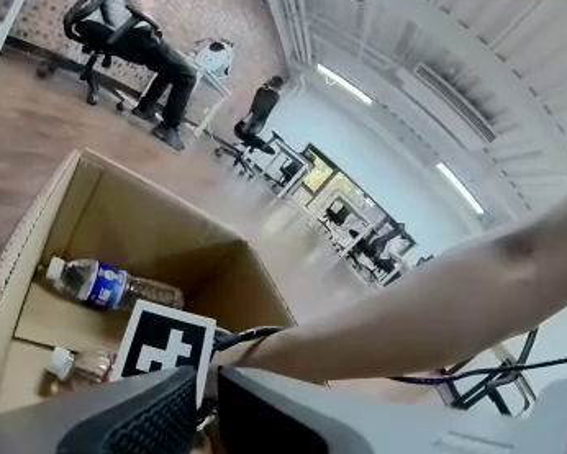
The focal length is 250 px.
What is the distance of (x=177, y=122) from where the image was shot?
1.550 meters

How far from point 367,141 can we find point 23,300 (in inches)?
222.77

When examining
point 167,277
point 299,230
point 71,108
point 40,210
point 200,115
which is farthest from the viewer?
point 200,115

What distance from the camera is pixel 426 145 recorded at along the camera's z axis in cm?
484.9

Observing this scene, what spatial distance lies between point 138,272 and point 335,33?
474.5cm

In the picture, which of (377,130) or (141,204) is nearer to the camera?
(141,204)

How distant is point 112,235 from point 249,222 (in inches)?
46.70

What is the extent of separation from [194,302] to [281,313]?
0.636ft

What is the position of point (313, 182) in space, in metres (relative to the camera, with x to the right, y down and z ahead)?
(0.642, -0.917, 5.316)

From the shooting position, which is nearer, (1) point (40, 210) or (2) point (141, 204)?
(1) point (40, 210)

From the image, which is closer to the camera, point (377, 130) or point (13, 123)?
point (13, 123)

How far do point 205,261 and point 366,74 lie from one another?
516.8cm

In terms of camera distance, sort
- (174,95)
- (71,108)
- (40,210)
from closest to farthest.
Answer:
(40,210) < (71,108) < (174,95)

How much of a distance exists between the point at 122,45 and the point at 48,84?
497mm

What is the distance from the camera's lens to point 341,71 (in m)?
4.838

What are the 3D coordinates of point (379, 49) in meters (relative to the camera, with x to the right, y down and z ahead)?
(1.634, -2.708, 3.565)

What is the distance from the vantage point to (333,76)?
4.270 metres

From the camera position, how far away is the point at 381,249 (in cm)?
433.6

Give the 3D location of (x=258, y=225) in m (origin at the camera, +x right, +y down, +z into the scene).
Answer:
(-0.156, -0.011, 1.567)

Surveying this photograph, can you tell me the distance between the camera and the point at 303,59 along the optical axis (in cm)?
469.3

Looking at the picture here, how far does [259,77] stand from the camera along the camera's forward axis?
179.86 inches

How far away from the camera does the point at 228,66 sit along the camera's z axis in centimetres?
258.9

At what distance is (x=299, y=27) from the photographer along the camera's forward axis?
370.0cm
